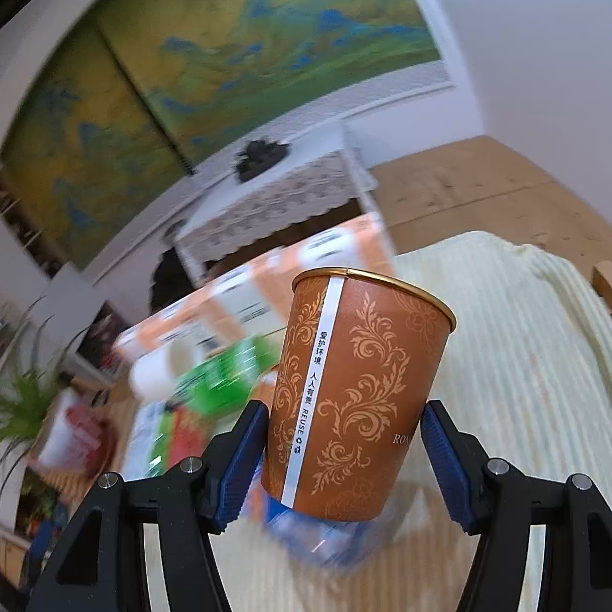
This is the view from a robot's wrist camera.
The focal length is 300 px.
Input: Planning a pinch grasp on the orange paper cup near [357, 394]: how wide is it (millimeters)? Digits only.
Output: 53
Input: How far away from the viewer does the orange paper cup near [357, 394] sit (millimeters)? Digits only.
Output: 93
